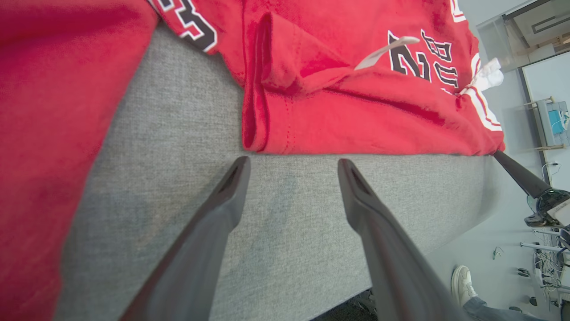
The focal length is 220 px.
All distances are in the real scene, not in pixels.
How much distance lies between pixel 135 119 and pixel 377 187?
0.166 m

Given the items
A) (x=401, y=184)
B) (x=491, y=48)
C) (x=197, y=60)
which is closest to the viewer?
(x=197, y=60)

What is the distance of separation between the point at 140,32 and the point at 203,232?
0.076 metres

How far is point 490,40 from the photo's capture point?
2.241 metres

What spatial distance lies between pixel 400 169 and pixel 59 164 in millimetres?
213

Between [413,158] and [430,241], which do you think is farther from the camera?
[430,241]

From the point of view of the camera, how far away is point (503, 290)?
1.247m

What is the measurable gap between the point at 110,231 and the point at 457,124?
0.292 metres

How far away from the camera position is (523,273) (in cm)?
148.0

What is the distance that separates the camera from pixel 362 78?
145 millimetres

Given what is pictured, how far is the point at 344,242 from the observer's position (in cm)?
15.6

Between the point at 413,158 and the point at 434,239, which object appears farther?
the point at 434,239

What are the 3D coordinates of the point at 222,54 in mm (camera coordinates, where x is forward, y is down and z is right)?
(100, -47, -29)

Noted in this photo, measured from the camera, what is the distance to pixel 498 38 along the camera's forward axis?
2465 millimetres

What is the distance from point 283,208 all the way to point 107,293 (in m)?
0.086

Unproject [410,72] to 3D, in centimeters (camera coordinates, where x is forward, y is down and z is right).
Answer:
(20.3, -7.8, 11.9)

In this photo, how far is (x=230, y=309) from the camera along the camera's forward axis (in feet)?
0.370

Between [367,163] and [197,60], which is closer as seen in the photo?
[197,60]

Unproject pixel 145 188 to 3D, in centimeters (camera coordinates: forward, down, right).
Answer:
(9.0, 1.4, -5.9)

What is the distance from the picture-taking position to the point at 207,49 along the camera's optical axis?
0.321 feet

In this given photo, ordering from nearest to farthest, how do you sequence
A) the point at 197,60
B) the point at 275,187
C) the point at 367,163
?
the point at 197,60
the point at 275,187
the point at 367,163

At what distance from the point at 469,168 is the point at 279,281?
0.306 metres

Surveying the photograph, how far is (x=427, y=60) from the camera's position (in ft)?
0.752
